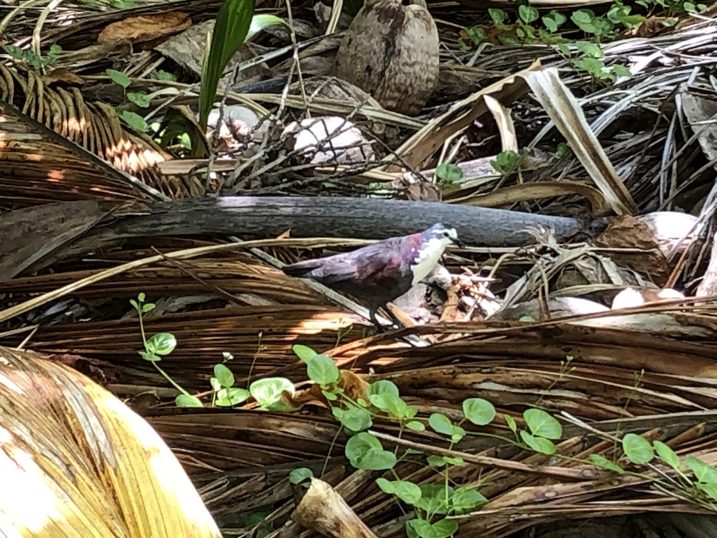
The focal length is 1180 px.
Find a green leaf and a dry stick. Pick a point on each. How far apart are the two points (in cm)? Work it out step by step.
Green leaf: pixel (368, 453), depth ≈ 132.1 cm
Dry stick: pixel (495, 462), depth ≈ 131.6 cm
Offset in the image plane ≈ 14.1 cm
Depth offset = 132.1 - 131.6 = 0.5 cm
Total distance = sqrt(offset in the image plane^2 + depth offset^2) = sqrt(14.1^2 + 0.5^2) = 14.1 cm
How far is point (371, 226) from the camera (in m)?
1.96
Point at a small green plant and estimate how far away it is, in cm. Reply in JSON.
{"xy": [220, 377], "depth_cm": 145.8}
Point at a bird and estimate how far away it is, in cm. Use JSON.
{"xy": [380, 266], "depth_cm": 174.5}
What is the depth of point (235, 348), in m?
1.57
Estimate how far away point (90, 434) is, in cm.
111.3
